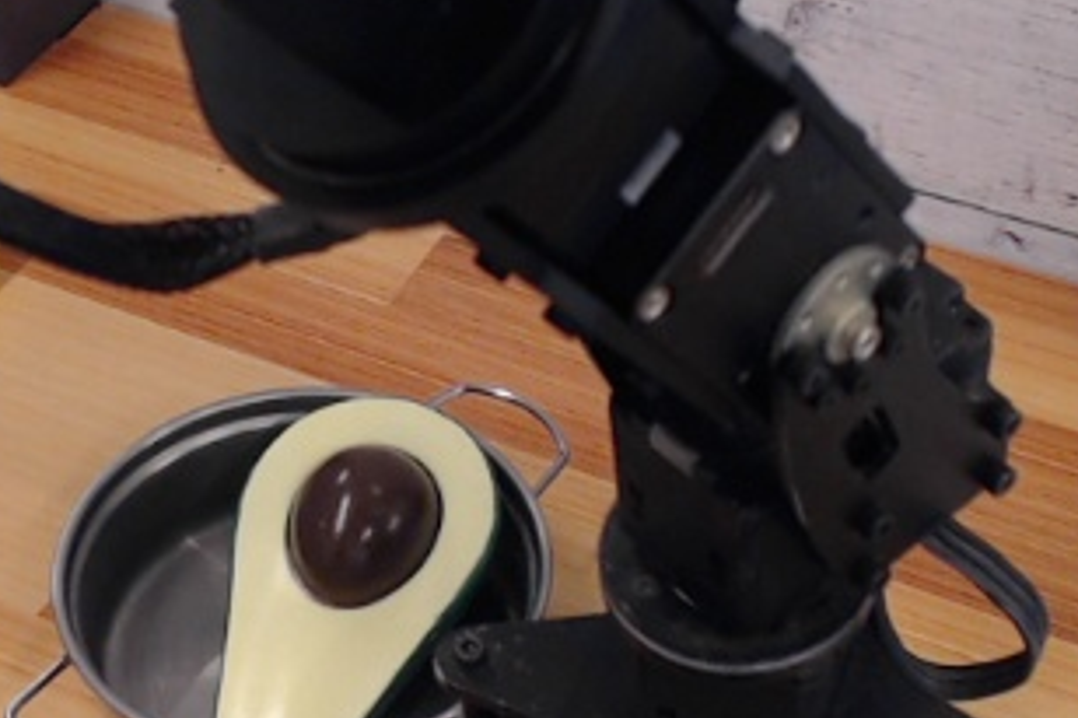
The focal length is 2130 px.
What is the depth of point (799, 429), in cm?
24.8
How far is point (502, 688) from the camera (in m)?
0.35
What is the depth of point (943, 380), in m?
0.26
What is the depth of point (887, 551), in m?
0.28
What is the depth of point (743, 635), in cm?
29.2
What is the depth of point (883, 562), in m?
0.28
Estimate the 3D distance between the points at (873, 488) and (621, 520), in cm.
5.0
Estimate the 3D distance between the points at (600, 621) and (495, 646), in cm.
1.8
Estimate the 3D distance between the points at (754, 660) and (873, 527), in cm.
2.8
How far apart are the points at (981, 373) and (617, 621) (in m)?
0.06
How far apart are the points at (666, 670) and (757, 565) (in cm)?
2.6
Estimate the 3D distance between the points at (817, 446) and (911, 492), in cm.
2.8
